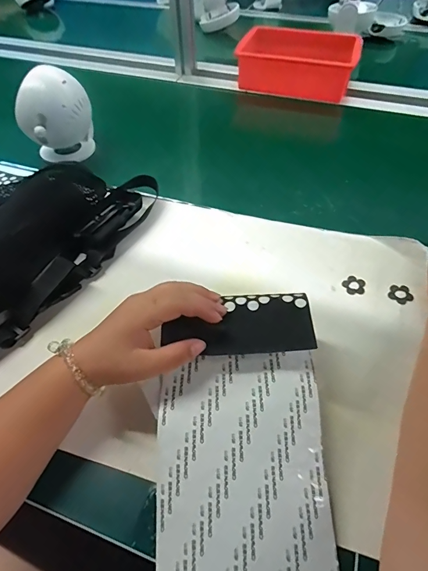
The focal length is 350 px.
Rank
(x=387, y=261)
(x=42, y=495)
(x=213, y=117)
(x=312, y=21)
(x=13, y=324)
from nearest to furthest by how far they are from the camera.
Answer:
1. (x=42, y=495)
2. (x=13, y=324)
3. (x=387, y=261)
4. (x=213, y=117)
5. (x=312, y=21)

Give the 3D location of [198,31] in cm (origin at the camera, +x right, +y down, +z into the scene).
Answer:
(-4.5, -72.2, 98.6)

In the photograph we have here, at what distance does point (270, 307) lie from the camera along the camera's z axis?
319 millimetres

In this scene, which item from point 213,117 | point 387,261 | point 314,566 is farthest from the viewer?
point 213,117

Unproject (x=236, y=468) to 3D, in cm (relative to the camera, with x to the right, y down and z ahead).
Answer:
(1.7, 14.2, 26.8)

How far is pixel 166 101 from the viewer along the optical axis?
2.741ft

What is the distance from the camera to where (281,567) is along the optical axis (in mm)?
245

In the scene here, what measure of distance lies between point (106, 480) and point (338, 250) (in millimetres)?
365

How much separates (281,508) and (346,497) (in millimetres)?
61

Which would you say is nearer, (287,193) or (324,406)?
(324,406)

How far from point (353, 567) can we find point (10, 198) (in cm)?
48.0

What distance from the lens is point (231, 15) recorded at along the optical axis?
953 mm

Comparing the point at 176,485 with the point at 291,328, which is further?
the point at 291,328

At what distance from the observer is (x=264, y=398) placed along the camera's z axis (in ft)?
0.962

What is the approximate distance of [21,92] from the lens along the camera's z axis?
49.6 centimetres

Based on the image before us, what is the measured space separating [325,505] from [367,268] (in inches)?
10.71

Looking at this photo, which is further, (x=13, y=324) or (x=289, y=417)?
(x=13, y=324)

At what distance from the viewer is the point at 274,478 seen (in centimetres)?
26.8

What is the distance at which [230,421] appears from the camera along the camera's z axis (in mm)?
282

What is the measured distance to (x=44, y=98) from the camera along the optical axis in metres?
0.499

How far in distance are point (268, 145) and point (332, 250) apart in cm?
54.0

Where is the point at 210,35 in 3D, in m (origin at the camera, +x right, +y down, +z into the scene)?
(-0.009, -0.729, 1.012)

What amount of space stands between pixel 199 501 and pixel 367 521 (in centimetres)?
13.3
